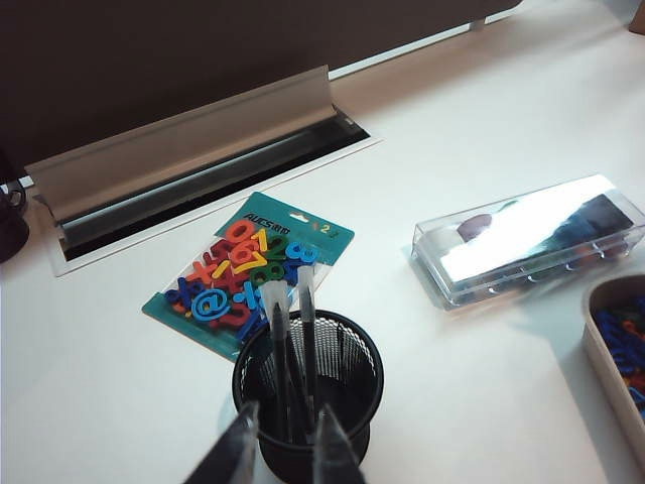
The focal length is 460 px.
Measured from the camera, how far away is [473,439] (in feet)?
1.120

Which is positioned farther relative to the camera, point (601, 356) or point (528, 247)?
point (528, 247)

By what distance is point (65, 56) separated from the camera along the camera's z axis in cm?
44.9

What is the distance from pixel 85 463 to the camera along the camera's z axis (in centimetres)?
33.6

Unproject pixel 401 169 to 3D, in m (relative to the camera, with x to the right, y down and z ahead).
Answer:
(0.083, -0.087, 0.541)

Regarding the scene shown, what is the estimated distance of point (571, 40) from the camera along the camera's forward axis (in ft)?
2.412

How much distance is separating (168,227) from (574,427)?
41.3 centimetres

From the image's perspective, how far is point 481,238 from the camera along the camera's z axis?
419 mm

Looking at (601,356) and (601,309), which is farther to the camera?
(601,309)

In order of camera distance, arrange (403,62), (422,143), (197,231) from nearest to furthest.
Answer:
(197,231) < (422,143) < (403,62)

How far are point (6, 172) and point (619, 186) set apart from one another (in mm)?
658

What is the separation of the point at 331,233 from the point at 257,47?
257 millimetres

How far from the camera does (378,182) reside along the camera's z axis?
528mm

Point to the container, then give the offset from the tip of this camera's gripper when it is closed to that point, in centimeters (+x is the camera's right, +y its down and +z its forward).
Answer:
(307, 395), offset (-0.6, 6.4, 21.1)

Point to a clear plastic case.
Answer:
[529, 237]

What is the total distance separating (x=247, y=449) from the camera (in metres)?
0.088

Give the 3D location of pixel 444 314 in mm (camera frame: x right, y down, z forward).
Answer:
(102, 64, 411)

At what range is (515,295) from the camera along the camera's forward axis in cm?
42.3

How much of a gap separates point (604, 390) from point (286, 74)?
1.641 ft
